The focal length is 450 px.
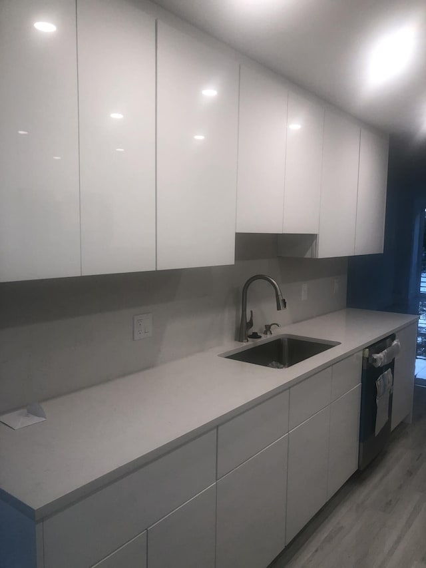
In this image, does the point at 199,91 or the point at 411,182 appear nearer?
the point at 199,91

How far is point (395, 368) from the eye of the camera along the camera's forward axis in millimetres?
3188

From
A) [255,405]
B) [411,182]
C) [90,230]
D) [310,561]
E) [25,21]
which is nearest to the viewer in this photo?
[25,21]

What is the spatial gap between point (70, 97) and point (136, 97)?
26 centimetres

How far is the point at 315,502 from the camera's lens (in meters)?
2.24

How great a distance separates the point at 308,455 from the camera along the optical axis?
212cm

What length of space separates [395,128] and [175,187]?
226cm

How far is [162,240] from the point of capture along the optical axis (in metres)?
1.64

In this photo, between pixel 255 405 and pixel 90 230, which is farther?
pixel 255 405

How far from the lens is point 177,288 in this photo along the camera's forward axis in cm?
218

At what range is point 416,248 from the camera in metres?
4.96

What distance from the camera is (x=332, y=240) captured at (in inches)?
113

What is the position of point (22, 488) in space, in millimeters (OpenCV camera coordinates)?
(-458, 492, 1082)

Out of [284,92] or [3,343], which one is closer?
[3,343]

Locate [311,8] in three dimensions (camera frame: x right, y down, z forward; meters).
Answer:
(0.34, -0.96, 1.56)

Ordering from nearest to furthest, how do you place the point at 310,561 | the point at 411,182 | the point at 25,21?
1. the point at 25,21
2. the point at 310,561
3. the point at 411,182

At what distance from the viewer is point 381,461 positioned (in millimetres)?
3041

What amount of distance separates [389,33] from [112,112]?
1.14m

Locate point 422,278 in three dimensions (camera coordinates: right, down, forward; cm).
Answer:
(230, -7, 493)

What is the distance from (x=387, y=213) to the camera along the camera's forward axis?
477 cm

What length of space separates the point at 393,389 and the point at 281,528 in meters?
1.55

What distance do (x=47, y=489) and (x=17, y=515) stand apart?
0.09 m

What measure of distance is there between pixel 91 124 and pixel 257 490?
4.77 ft
